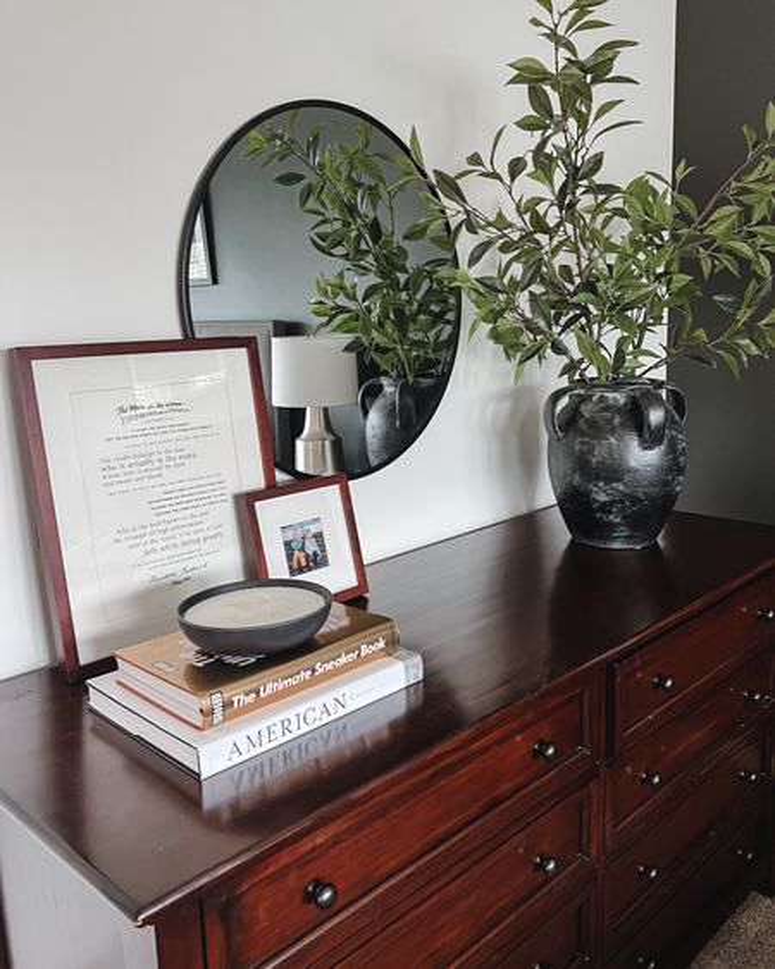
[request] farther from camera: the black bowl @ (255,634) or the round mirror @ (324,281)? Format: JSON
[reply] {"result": "round mirror"}
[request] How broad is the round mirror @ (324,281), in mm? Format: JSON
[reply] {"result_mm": 585}
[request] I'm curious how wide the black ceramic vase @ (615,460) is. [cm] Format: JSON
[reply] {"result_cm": 27}
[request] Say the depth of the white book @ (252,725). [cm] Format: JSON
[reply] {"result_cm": 162}
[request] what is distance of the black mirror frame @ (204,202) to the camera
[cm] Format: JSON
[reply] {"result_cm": 199}
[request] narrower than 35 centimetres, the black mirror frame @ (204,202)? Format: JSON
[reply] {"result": false}
